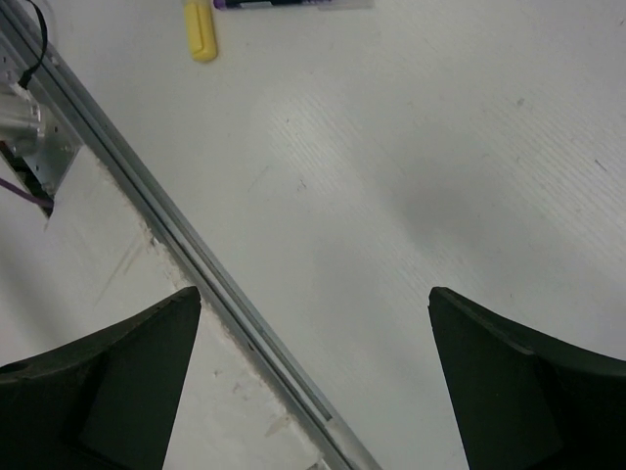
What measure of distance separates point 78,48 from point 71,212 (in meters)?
0.182

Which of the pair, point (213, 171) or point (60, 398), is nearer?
point (60, 398)

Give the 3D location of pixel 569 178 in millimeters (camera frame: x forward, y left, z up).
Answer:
(243, -161, 38)

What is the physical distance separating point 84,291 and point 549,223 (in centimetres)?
48.5

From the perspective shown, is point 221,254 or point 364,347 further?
point 221,254

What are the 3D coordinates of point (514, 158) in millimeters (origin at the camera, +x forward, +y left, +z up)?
(254, -130, 53)

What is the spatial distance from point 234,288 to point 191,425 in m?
0.167

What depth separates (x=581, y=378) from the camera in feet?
0.211

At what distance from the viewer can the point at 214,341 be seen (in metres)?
0.378

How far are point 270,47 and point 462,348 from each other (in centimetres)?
29.0

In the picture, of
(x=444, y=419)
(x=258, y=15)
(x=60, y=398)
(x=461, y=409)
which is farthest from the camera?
(x=258, y=15)

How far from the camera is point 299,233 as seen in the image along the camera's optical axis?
1.079ft

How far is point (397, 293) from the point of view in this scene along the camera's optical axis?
300 millimetres

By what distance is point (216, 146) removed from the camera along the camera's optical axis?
13.92 inches

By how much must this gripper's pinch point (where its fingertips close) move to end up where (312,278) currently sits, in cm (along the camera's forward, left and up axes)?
(18.1, 0.3, -1.2)

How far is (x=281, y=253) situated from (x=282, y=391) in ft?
0.427

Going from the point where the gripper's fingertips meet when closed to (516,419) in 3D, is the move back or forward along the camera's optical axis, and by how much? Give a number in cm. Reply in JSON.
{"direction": "back", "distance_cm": 6.3}

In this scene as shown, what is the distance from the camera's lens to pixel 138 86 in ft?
1.262

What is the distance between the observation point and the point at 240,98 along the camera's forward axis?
337 mm

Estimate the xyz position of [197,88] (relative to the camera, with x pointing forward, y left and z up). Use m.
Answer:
(0.355, 0.112, 0.138)

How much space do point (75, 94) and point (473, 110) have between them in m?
0.416

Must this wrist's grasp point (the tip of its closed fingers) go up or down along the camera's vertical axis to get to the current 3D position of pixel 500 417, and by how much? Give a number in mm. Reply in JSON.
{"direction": "down", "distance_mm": 21}

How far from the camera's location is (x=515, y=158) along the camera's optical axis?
25.4cm

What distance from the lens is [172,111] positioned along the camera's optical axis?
37.0cm

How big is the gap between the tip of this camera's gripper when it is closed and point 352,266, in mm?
167

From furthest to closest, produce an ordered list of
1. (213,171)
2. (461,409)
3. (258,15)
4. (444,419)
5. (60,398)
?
(213,171) → (258,15) → (444,419) → (461,409) → (60,398)

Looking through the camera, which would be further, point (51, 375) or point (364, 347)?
point (364, 347)
